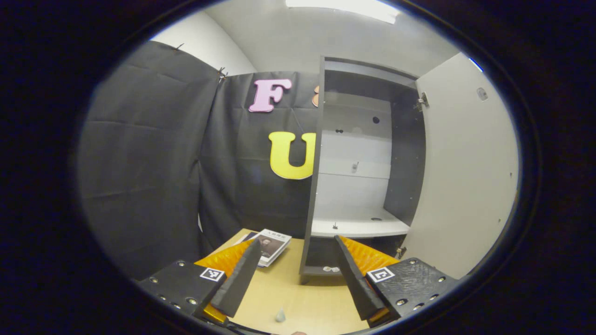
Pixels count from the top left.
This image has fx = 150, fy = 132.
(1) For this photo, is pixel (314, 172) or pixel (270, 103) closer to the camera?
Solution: pixel (314, 172)
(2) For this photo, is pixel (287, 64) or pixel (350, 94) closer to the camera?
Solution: pixel (350, 94)
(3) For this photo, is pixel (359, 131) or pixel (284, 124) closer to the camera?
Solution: pixel (359, 131)
